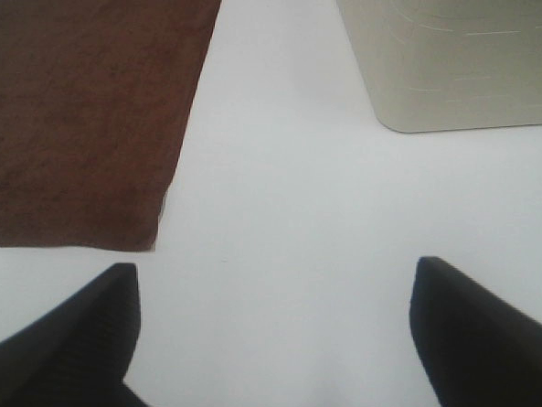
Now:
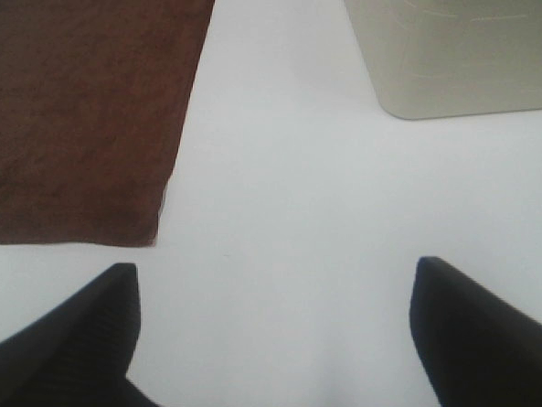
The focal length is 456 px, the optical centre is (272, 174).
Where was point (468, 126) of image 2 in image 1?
[463, 139]
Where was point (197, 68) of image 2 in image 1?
[199, 79]
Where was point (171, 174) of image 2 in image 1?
[171, 181]
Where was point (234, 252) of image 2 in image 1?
[232, 258]
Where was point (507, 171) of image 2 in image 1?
[501, 183]
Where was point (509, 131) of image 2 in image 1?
[503, 144]
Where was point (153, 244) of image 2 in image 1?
[152, 249]
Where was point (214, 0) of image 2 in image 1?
[216, 15]
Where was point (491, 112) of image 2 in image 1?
[485, 126]
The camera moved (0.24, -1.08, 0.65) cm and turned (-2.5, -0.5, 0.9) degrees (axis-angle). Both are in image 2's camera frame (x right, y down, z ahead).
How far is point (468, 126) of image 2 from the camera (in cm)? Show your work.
Match in image 1: (463, 139)
Lens distortion: small
Corrected for the turn = (463, 139) rotated by (2.5, 0.5, -0.9) degrees = (468, 116)
Shift in y = 116 - 126 = -10 px
Pixels from centre = 116 - 174 = -58 px
Depth = (focal length × move down - pixels from centre × move ahead) / shift = (456 × (-1.08) - (-58) × 0.65) / (-10) = (-492.48 - (-37.7)) / (-10) = -454.78 / (-10) = 45.5 cm
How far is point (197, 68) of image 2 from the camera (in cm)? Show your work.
Match in image 1: (199, 79)
Lens distortion: small
Corrected for the turn = (199, 79) rotated by (2.5, 0.5, -0.9) degrees = (201, 59)
Shift in y = 59 - 68 = -9 px, too small to triangulate
Estimated depth ≈ 50.2 cm
